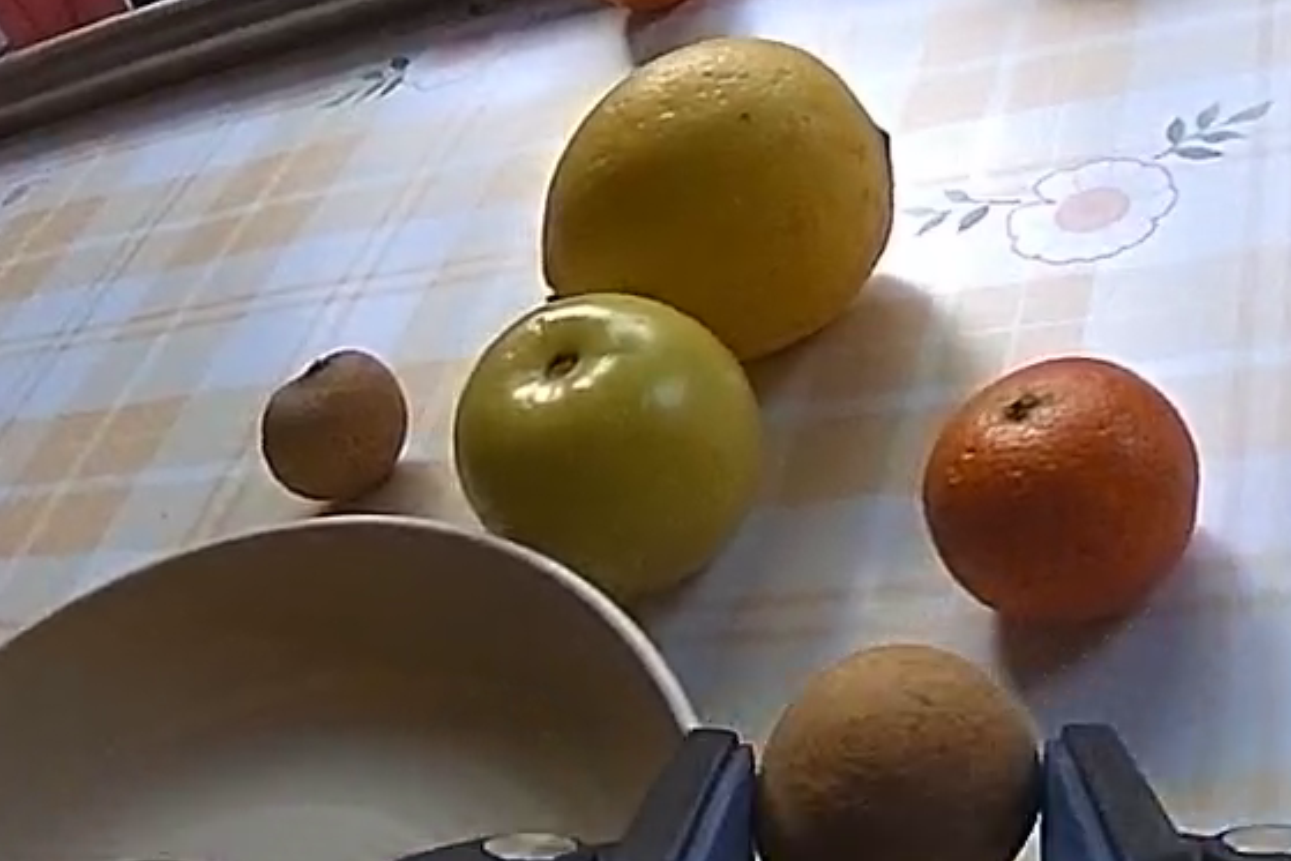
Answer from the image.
Input: Suppose I rotate this shot 90° clockwise to make it portrait. Will the lemon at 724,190 sit lower or higher in the frame than the small brown fruit at 338,430?
Output: Lower
Input: Which of the lemon or the small brown fruit at 338,430 sits with a smaller gap to the image's upper border?
Output: The lemon
Input: If a strip of tape covers one side edge of the picture far enough to hide the green apple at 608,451 but not the small brown fruit at 338,430, which edge is it on: left or right?
Output: Right
Input: Compared with the right side of the image, does the left side show less or more of the cream plate at 312,700?
Output: More
Input: With col = 1 - int(2 * x / width), which index would the cream plate at 312,700 get, column 1 or column 0?
Output: Column 1
